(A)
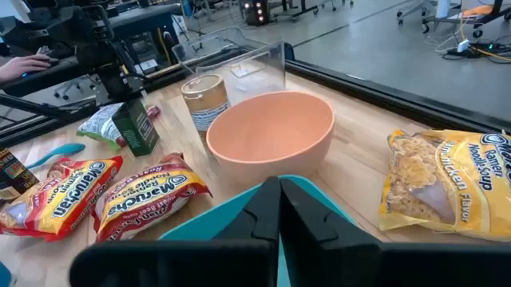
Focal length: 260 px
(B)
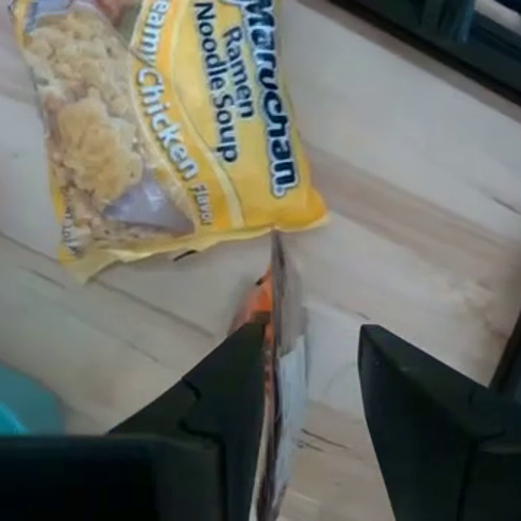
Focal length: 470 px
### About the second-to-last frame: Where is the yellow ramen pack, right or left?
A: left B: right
B: right

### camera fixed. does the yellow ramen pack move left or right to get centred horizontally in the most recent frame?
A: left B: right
B: right

